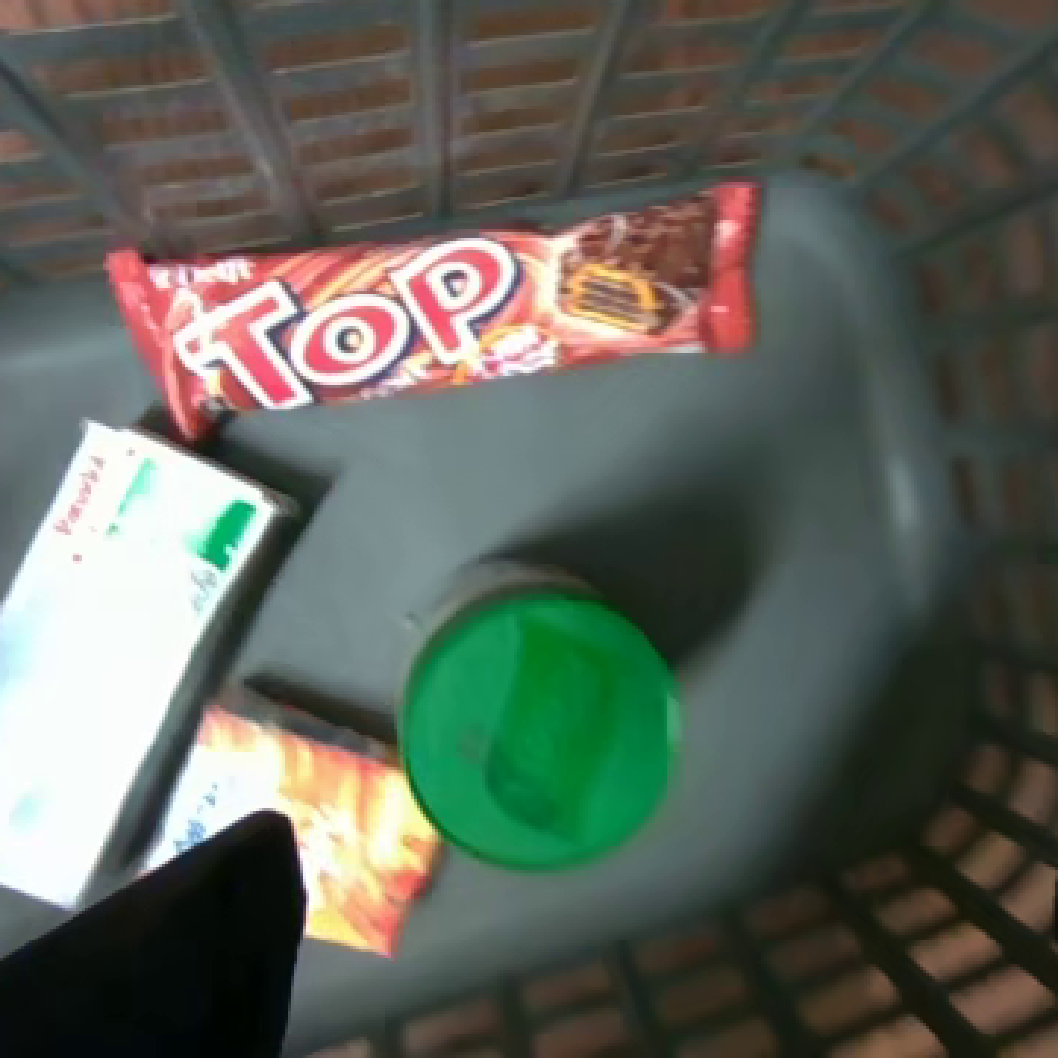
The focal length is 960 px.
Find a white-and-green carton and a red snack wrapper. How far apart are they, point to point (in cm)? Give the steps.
White-and-green carton: pixel (154, 530), depth ≈ 25.2 cm
Red snack wrapper: pixel (357, 321), depth ≈ 26.4 cm
Offset in the image plane ≈ 7.6 cm
Depth offset = 26.4 − 25.2 = 1.2 cm
Total distance = √(offset in the image plane² + depth offset²) = √(7.6² + 1.2²) = 7.7 cm
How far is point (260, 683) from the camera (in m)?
0.284
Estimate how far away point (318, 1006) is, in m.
0.288
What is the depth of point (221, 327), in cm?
25.2
